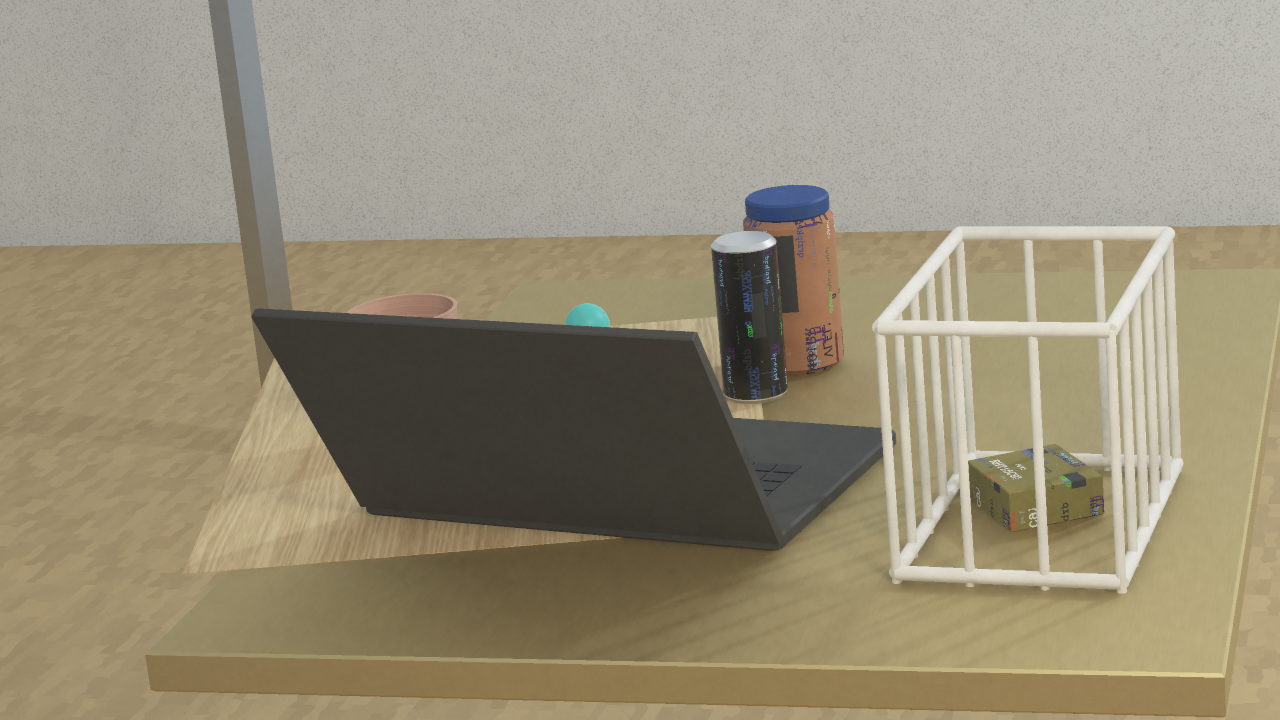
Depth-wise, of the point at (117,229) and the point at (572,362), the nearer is the point at (572,362).
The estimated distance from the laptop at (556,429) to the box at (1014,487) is 0.32 m.
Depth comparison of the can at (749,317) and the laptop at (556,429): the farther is the can.
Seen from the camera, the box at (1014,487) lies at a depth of 2.00 m.
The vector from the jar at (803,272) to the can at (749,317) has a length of 0.08 m.
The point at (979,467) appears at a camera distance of 2.05 m.
